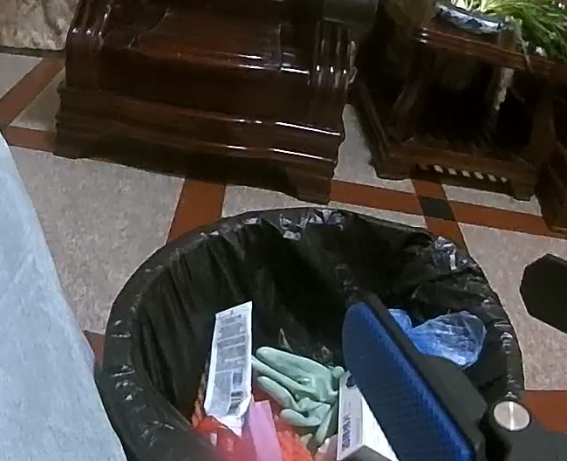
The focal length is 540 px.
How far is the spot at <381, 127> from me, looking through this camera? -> 1.74 m.
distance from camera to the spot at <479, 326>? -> I'd say 0.44 m.
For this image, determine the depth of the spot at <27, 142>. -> I'd estimate 1.47 m.
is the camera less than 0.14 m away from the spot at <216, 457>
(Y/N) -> N
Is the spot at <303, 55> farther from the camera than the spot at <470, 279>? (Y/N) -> Y
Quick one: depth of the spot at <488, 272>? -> I'd say 1.42 m.
